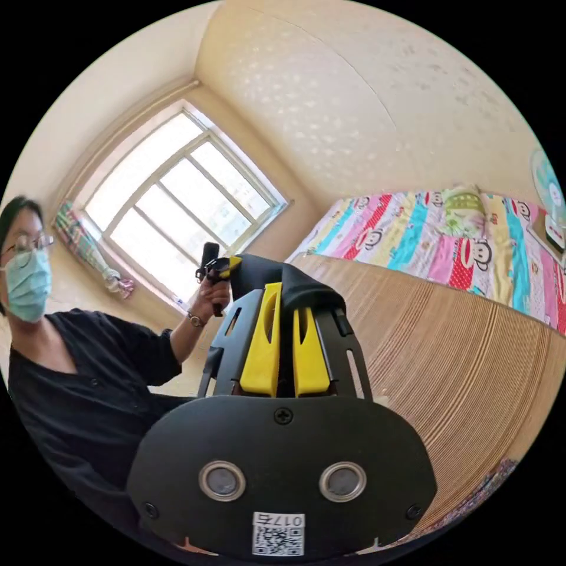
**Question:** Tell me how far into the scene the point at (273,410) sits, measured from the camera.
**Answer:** Roughly 4.6 cm.

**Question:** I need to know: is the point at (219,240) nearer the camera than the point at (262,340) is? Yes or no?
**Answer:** No.

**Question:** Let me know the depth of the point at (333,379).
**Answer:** Roughly 6.2 cm.

